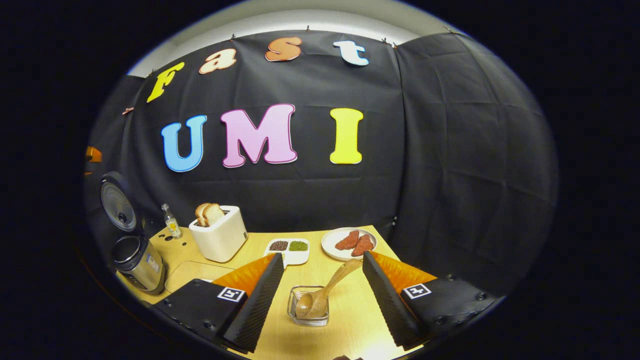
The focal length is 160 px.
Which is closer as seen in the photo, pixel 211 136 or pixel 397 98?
pixel 211 136

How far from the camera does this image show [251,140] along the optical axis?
0.642 meters

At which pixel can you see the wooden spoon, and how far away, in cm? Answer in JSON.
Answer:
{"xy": [325, 295], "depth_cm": 21.6}

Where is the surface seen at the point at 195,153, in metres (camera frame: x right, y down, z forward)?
(-0.620, -0.167, 0.591)

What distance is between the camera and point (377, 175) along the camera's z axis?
79.4cm

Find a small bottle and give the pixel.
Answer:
(171, 221)

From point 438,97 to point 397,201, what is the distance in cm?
73.4

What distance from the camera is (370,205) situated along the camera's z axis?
0.823m

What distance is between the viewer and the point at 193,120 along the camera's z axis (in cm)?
54.6

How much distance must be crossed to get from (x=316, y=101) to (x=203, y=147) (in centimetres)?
59.9

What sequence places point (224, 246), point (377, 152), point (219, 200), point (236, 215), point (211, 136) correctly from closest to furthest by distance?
point (224, 246)
point (236, 215)
point (211, 136)
point (219, 200)
point (377, 152)

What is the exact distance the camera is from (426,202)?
712mm

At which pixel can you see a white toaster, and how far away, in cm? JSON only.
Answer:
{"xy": [218, 234], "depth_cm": 40.5}

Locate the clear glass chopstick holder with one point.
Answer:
(319, 322)

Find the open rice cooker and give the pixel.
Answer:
(136, 257)

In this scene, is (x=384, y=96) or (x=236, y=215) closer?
(x=236, y=215)

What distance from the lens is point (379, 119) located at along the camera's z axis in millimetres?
734

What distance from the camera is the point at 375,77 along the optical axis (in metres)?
0.679

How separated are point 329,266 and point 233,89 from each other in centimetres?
93.2

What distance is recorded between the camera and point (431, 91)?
57.6cm

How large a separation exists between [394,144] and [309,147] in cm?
45.9

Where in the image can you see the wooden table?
(350, 324)

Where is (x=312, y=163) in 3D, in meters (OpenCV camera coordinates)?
(-0.041, -0.102, 0.717)
